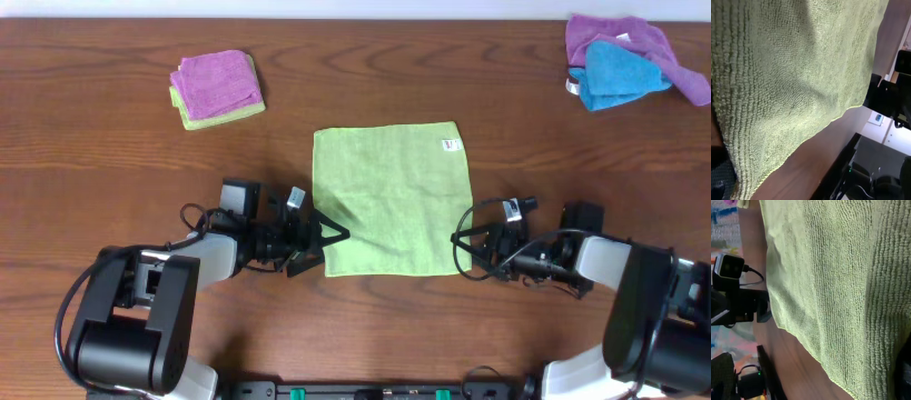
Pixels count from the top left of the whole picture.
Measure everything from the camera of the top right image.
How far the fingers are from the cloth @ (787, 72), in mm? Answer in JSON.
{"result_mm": 57}
